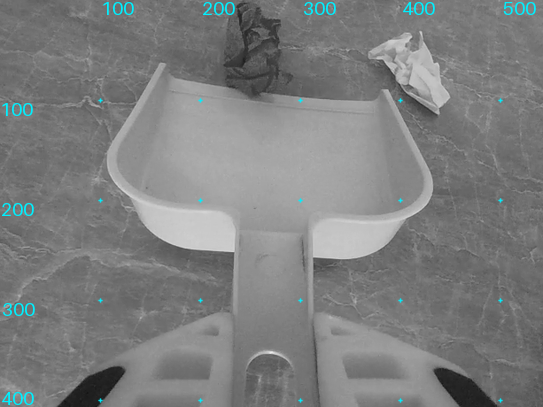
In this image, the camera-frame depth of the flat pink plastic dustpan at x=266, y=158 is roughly 0.19 m.
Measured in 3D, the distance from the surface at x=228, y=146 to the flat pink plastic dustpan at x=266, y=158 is 0.02 m.
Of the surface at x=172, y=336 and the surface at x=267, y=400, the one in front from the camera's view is the surface at x=172, y=336.
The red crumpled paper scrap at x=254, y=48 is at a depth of 0.20 m.
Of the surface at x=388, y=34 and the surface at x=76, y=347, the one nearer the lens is the surface at x=76, y=347.
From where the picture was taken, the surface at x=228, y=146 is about 0.19 m away.
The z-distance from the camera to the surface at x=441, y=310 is 0.19 m.
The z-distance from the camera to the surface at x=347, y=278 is 0.19 m.
